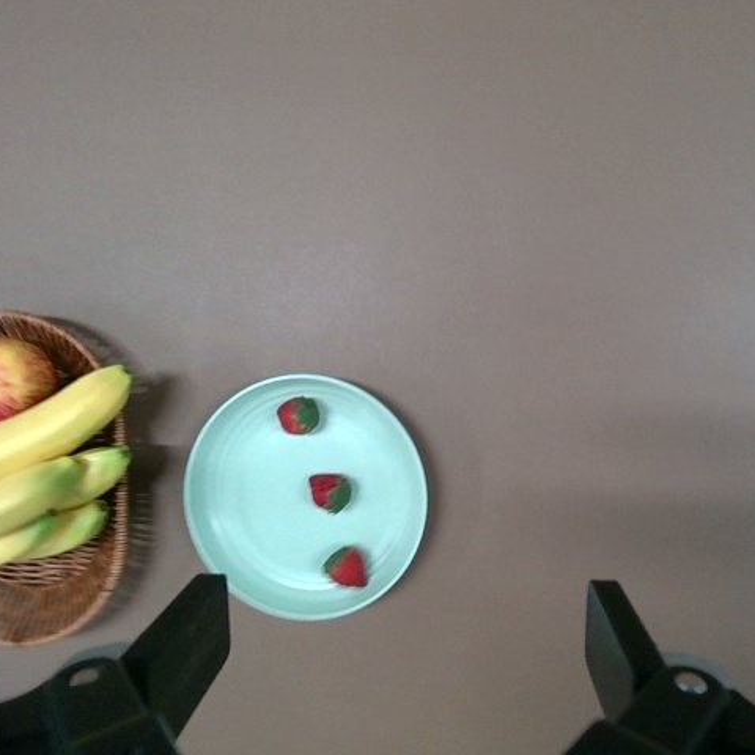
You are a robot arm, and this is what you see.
<question>How much more must the gripper move forward for its fingers to be level with the banana at (52, 428)? Tell me briefly.</question>
<answer>Something like 28.0 cm.</answer>
<question>Distance between end-effector fingertips and the pale mint-green plate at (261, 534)? Tell me briefly.</question>
<answer>About 38.3 cm.</answer>
<question>How far is the banana at (52, 428) laterally from where the fingertips are? Tell me briefly.</question>
<answer>From here, 27.9 cm left.</answer>
<question>From the fingertips, how far forward (along the gripper axis) is the small red green-capped strawberry at (345, 567)? Tell me briefly.</question>
<answer>Still 31.5 cm.</answer>
<question>how far left-right is the small red green-capped strawberry at (345, 567) relative to the hand
Tell me briefly.</question>
<answer>Should be 7.2 cm left.</answer>
